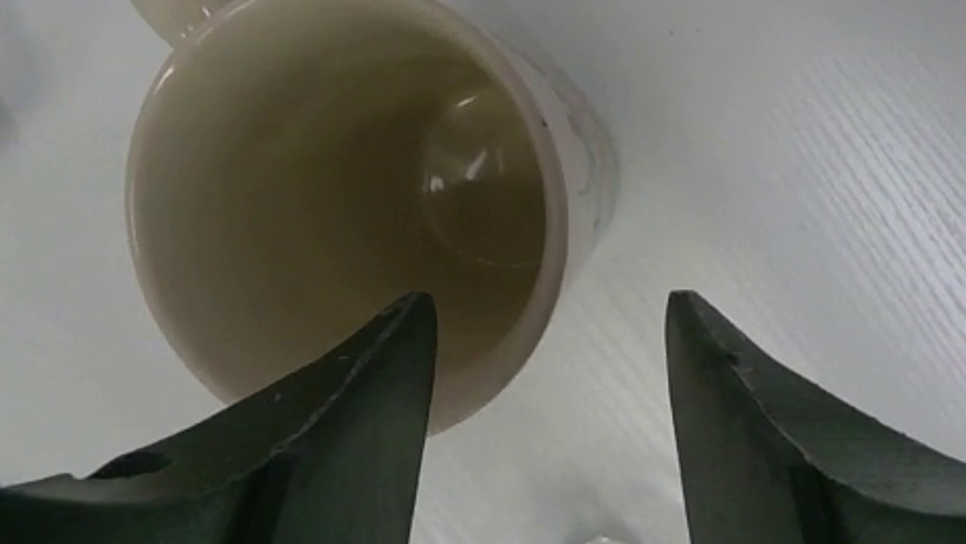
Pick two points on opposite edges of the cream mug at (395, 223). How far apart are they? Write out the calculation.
Actual span ≈ 9.0 cm
Opposite edges: (134, 129), (563, 283)
Span in pixels = √((563 - 134)² + (283 - 129)²) = 456 px
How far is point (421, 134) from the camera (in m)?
0.284
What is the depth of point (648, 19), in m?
0.278
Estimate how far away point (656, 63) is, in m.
0.279
